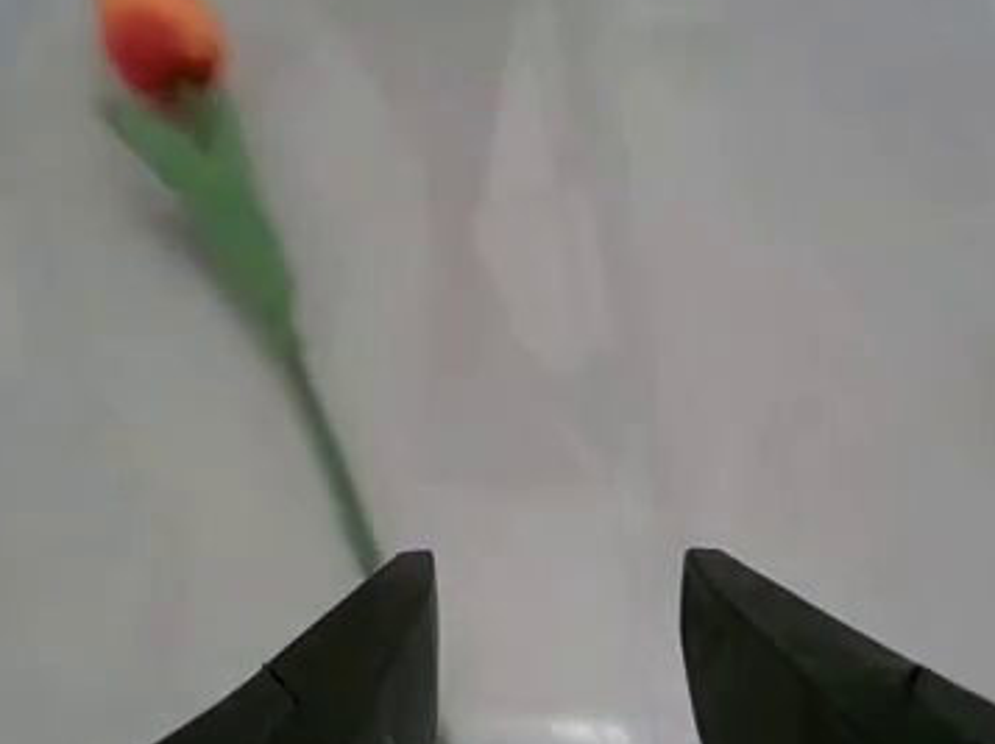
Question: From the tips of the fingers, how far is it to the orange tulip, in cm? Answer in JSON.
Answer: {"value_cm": 22.9}

